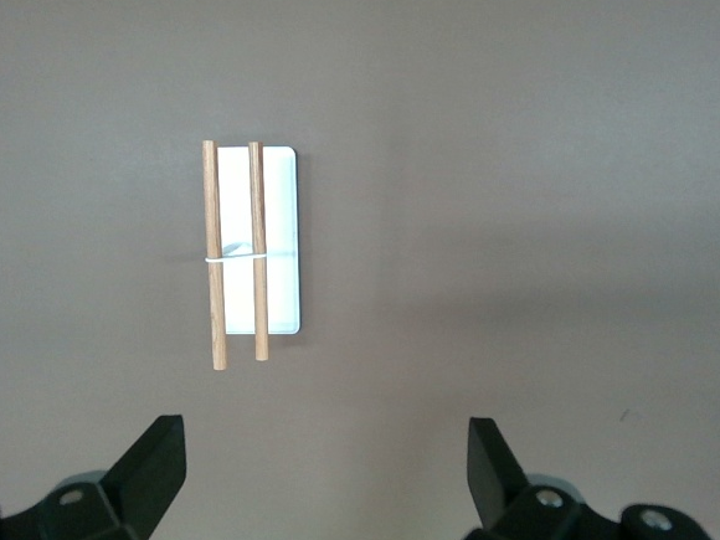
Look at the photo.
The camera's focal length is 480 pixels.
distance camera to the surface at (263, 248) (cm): 51.9
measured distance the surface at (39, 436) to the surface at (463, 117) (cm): 71.3
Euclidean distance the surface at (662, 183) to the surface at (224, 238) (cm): 56.0
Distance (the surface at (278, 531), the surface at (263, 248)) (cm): 42.9
